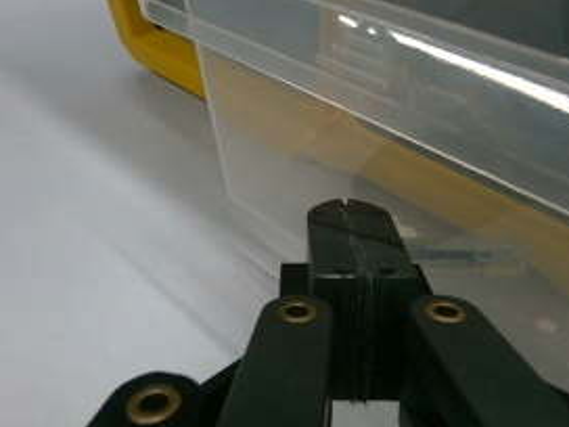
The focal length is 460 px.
The depth at the spot at 9,298 is 165 millimetres.
The real-world distance between the spot at 9,298 and the spot at 197,158 is approximately 92 millimetres.
The depth at the spot at 272,262 is 167 millimetres.
The distance between the lens and the spot at 197,158 is 211 millimetres.
The range from the camera to the spot at 392,317 is 77 millimetres.
How much farther the spot at 197,95 is than the spot at 459,315 from the camera: 164 millimetres.
